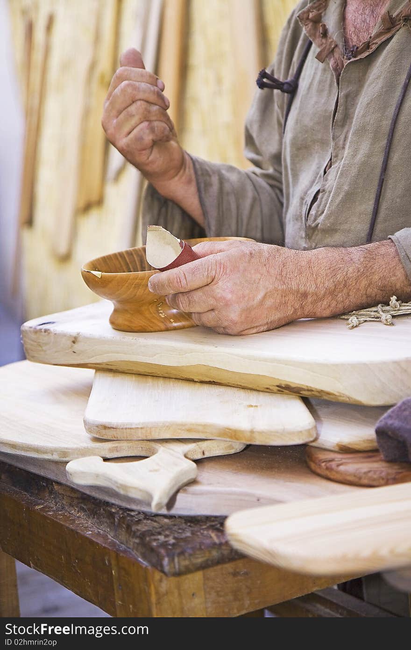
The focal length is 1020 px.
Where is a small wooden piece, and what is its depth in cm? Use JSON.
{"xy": [193, 411], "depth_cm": 117.6}
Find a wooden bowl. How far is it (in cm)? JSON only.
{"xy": [134, 291], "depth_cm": 131.6}
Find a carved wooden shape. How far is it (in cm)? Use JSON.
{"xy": [151, 468], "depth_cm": 111.2}
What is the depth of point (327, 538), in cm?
96.7
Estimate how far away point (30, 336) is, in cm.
138.9
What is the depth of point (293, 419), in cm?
112.9
